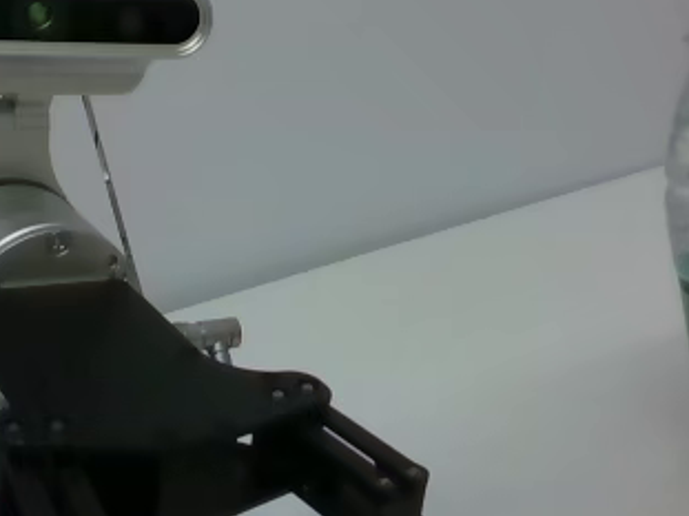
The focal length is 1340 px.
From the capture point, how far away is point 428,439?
1.890 ft

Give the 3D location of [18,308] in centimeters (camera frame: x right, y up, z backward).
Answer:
(-9.3, -1.5, -37.9)

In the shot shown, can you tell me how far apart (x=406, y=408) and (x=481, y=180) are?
0.32 meters

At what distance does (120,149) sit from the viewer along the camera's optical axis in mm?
831

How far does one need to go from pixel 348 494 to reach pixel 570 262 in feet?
1.48

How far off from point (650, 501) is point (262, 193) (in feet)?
1.40

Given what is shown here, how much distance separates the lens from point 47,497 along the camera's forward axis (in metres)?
0.33

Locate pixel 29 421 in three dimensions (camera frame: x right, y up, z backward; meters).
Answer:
(-0.080, -0.042, -0.337)

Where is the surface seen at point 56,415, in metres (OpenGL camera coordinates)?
(-0.074, -0.040, -0.340)

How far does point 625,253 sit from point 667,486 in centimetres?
28.6

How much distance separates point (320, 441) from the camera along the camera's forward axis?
0.35 metres

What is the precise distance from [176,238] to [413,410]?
0.29 metres

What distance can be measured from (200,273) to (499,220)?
20.0cm

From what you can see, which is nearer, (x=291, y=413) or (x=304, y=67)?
(x=291, y=413)

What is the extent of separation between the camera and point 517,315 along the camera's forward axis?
2.315 feet

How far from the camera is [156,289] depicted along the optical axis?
0.86 metres

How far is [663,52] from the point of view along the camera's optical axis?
915mm

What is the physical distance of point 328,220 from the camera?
879 millimetres

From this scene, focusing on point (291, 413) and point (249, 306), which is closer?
point (291, 413)

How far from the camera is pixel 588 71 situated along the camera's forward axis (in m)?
0.90

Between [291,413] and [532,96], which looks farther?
[532,96]
